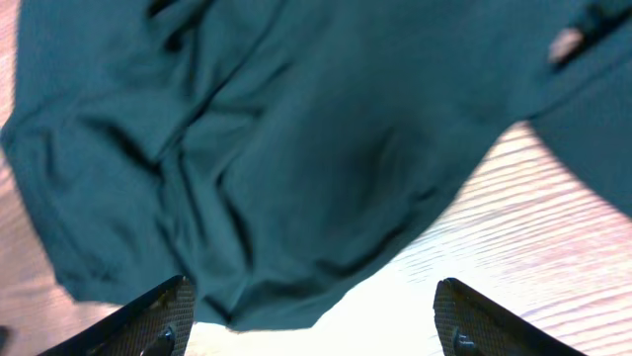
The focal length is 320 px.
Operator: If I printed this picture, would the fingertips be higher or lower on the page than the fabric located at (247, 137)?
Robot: lower
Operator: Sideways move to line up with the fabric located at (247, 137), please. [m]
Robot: left by 0.051
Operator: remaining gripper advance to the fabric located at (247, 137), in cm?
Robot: 16.3
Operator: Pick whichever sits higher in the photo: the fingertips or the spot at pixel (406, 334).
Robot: the fingertips
